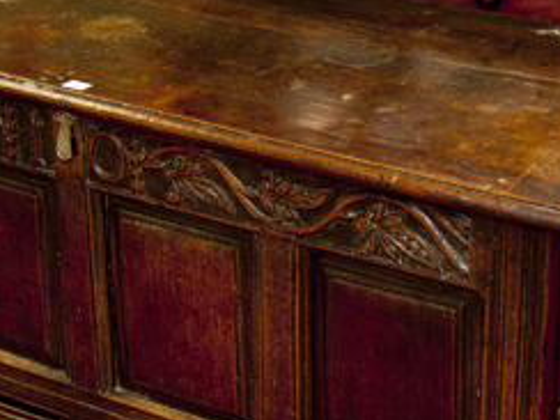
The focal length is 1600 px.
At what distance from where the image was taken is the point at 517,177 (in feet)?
7.69

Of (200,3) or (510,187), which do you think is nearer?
(510,187)

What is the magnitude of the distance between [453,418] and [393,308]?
205 mm

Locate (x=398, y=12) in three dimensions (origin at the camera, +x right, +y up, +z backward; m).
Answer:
(0.22, 0.36, -2.97)

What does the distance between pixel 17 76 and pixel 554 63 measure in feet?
2.99

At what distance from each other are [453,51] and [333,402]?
2.13 feet

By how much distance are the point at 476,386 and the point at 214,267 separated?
0.49 m

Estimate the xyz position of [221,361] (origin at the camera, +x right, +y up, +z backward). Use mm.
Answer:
(-100, -260, -2728)

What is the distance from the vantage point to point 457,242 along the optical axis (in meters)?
2.36

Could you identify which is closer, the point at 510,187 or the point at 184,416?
the point at 510,187

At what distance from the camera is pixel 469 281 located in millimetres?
2376

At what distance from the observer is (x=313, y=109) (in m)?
2.58

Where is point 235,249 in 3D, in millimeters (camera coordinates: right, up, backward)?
(-73, -64, -2617)

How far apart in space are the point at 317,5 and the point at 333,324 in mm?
712

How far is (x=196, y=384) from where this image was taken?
9.11 feet

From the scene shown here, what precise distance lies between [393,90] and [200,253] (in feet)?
1.36

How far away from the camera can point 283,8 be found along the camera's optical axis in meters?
3.00

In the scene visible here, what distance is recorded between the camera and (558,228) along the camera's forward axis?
223cm

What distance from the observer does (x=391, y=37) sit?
9.37 ft

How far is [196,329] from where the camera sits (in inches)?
107
